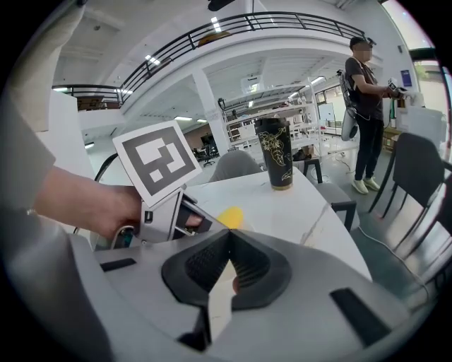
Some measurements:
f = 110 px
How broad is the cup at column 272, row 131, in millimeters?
Around 69 mm across.
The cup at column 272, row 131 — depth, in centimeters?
It's about 22.0 cm away.
